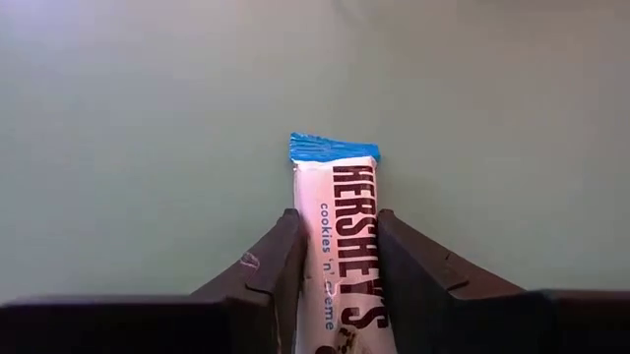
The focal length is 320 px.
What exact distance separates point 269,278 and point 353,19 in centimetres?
13.2

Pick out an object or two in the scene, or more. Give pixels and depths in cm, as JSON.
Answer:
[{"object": "white-and-blue bar", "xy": [346, 250], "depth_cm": 10.7}]

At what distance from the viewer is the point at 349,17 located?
0.494 feet

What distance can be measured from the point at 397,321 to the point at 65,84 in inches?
6.47

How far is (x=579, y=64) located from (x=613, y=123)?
3.2 centimetres

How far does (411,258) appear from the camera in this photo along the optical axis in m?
0.075

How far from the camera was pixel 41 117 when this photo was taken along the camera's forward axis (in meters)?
0.138

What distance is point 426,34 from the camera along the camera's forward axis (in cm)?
15.0

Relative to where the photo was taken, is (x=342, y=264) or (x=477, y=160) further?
(x=477, y=160)

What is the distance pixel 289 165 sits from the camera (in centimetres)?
13.5

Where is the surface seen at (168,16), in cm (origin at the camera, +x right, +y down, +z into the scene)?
(-6.7, -7.5, 14.8)

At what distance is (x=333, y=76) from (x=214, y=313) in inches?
5.23

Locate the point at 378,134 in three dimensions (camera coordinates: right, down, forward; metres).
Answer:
(0.029, -0.020, 0.146)

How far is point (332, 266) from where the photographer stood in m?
0.105

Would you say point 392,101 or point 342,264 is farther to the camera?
point 392,101

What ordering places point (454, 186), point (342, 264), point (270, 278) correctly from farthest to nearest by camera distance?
point (454, 186), point (342, 264), point (270, 278)

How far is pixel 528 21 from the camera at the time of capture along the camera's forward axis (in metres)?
0.152

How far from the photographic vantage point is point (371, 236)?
0.357 ft
